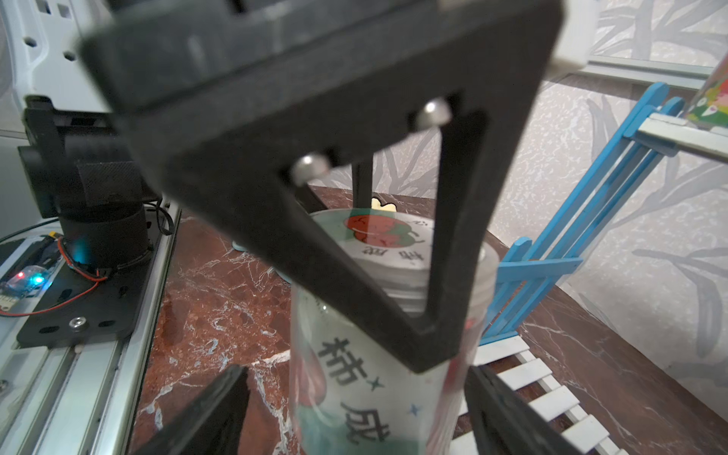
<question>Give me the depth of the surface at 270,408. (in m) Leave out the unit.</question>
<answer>0.217</answer>
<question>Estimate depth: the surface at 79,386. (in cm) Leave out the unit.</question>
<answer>19.2</answer>
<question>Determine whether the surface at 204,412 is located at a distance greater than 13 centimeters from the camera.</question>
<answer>no</answer>
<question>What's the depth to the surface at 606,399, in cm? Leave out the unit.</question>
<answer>33.5</answer>
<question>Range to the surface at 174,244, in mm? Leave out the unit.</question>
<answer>334</answer>
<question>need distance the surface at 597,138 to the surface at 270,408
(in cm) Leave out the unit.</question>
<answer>72.9</answer>
